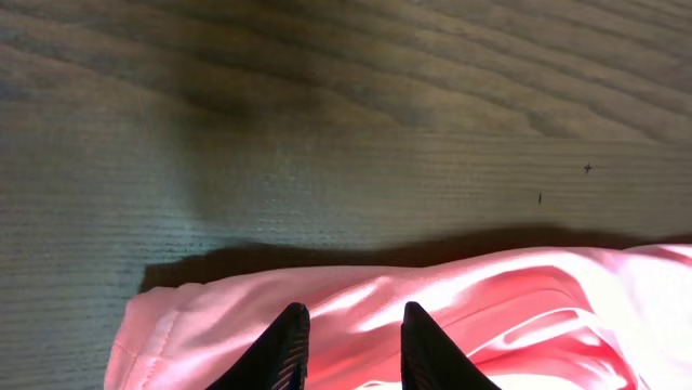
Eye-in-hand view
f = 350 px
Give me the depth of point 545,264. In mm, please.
191 millimetres

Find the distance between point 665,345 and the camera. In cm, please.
22.9 centimetres

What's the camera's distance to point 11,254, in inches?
5.4 inches

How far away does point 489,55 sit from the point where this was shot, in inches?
7.2 inches

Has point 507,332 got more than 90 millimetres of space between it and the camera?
Yes

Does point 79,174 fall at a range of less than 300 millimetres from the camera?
Yes

